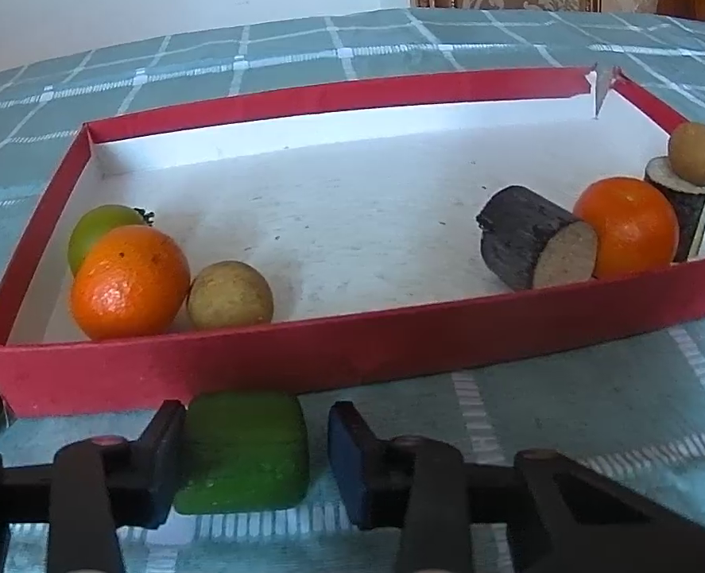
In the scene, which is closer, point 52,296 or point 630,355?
point 630,355

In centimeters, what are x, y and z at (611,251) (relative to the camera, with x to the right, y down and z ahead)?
(9.6, -1.2, 20.4)

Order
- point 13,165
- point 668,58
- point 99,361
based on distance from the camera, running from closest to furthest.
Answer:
point 99,361 < point 13,165 < point 668,58

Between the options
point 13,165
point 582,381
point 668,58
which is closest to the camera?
point 582,381

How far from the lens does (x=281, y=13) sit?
0.835 metres

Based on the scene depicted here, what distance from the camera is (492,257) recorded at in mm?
212

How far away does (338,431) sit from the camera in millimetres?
125

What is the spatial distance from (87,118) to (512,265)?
0.349m

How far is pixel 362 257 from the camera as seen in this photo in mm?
240

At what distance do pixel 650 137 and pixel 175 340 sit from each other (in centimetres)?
28.3

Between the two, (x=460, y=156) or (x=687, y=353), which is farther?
(x=460, y=156)

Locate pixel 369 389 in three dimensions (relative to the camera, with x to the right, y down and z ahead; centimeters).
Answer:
(0.6, 3.2, 18.5)

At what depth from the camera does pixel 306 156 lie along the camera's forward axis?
0.310m

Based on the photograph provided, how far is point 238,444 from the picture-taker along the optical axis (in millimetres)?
139

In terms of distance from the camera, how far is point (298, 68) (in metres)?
0.462

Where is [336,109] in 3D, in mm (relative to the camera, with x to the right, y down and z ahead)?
(-7, -98, 319)

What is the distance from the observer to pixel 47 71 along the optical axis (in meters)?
0.552

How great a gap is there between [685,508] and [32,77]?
661 mm

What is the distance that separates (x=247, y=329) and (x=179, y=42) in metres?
0.516

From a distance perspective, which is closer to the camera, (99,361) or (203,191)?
(99,361)

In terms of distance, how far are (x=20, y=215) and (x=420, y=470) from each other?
0.284 m

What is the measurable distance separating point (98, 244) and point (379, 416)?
10.4 centimetres

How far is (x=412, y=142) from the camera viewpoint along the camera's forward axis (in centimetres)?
32.0
